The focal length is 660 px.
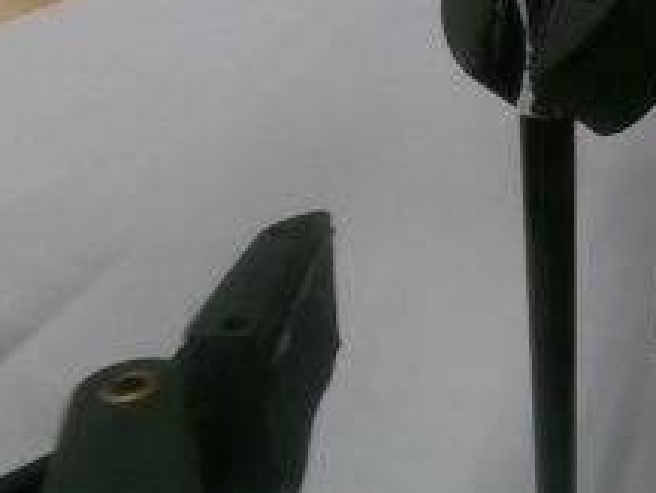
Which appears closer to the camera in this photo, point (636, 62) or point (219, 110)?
point (636, 62)

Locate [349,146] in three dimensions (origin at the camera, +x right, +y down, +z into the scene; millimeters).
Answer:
(11, -48, 320)

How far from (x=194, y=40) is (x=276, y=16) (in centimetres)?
5.8

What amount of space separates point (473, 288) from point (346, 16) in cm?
25.1

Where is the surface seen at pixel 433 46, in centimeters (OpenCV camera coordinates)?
(6.6, -12.4, 39.9)

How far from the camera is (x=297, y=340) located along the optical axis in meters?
0.078

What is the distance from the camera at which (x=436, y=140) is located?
12.69 inches

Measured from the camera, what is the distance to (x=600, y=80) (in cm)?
7.3

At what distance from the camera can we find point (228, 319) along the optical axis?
0.238 feet

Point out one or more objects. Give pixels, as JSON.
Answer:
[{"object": "slim makeup brush", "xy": [551, 355]}]

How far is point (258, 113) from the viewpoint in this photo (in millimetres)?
341

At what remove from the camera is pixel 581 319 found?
0.769 ft

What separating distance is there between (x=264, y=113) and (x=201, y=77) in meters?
0.052

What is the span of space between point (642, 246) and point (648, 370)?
2.62 inches

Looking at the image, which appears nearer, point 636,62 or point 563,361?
point 636,62

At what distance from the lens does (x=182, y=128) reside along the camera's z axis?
33.2 centimetres

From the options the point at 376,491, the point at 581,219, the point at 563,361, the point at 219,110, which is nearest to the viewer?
the point at 563,361

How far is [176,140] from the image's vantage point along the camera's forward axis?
12.71 inches
